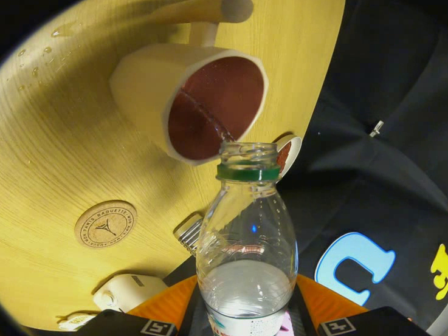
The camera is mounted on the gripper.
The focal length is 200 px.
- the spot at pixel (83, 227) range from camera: 8.1 inches
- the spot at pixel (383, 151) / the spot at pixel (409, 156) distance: 5.7 inches
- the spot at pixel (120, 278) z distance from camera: 11.1 inches
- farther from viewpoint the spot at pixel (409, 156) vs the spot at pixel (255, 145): The spot at pixel (409, 156)
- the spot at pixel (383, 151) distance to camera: 28.7 inches
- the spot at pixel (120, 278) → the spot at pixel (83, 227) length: 6.5 inches
